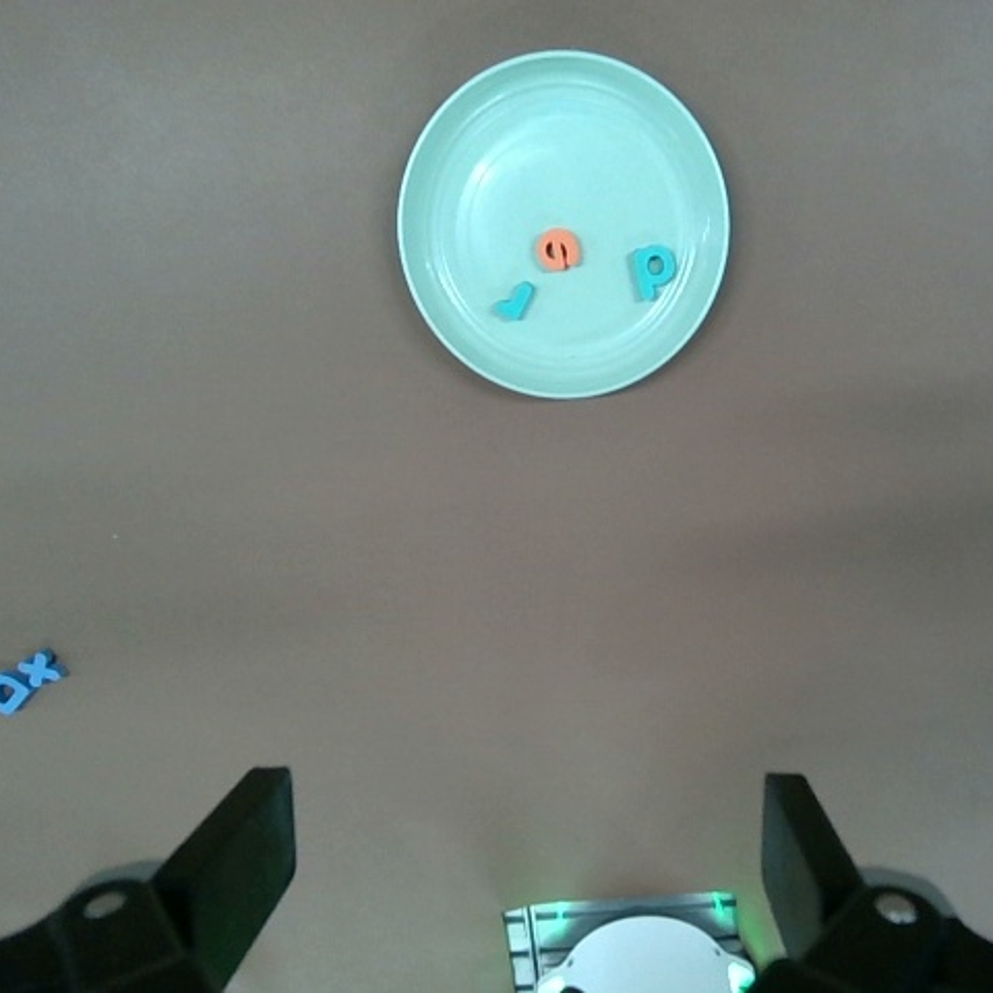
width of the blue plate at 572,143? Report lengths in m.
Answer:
0.197 meters
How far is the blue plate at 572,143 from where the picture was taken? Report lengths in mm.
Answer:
480 millimeters
